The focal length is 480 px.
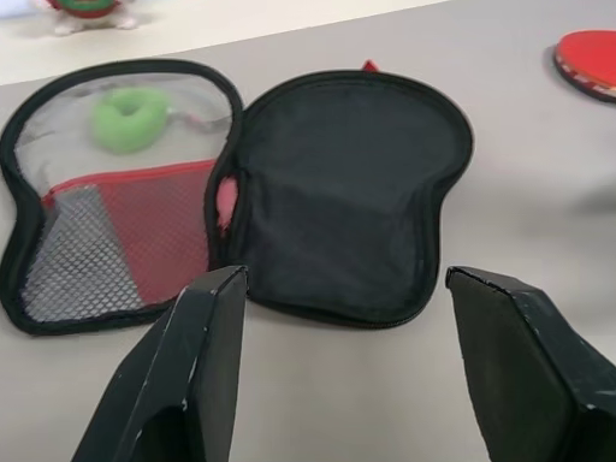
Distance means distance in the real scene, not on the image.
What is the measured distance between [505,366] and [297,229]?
184 mm

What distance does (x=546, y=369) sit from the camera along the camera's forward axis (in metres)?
0.07

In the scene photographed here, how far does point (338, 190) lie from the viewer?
27.7 cm

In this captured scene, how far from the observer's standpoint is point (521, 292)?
0.08 meters

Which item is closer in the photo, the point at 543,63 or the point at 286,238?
the point at 286,238

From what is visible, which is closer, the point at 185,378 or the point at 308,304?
the point at 185,378

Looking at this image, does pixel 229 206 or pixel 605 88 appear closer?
pixel 229 206

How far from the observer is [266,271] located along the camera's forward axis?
0.777 feet

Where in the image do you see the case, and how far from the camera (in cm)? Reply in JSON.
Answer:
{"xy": [341, 191], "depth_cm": 27.6}

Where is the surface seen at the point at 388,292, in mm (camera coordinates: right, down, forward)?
(39, 30, 230)

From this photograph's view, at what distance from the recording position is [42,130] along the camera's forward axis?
1.032 ft

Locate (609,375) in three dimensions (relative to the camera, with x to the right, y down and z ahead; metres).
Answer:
(0.041, 0.020, 0.063)

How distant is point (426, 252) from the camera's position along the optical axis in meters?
0.25

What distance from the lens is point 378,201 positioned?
27.1 centimetres

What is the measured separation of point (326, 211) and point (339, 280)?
0.05 metres

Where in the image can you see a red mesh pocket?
(136, 221)

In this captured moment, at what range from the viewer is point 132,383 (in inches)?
2.47

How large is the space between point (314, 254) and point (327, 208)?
1.32 inches

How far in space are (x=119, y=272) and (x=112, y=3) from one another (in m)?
0.37
